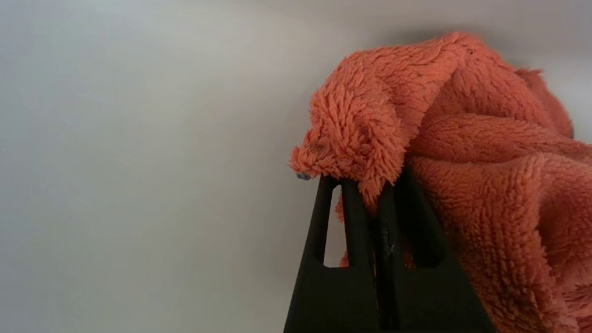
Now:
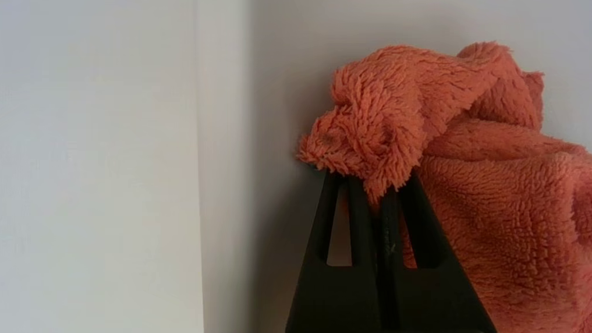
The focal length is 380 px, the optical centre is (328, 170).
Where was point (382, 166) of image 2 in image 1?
moved
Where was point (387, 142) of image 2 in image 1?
moved
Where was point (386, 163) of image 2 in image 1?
moved
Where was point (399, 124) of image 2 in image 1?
moved
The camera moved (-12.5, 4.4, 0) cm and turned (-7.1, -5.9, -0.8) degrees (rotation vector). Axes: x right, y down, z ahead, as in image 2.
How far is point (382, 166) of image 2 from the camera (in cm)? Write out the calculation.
Same point in image 1: it moved, so can't triangulate
Depth ≈ 10.8 cm
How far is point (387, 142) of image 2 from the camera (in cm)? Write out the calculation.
Same point in image 1: it moved, so can't triangulate
Depth ≈ 11.0 cm
